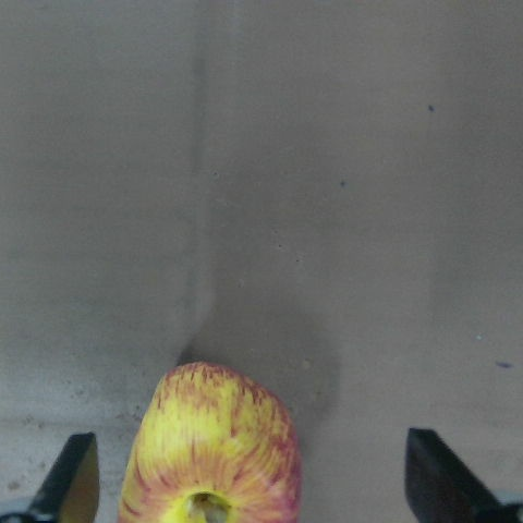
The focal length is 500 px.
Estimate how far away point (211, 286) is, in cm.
17.5
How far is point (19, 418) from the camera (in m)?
0.179
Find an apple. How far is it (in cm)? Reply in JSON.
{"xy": [215, 458], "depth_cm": 11.7}
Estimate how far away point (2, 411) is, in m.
0.180
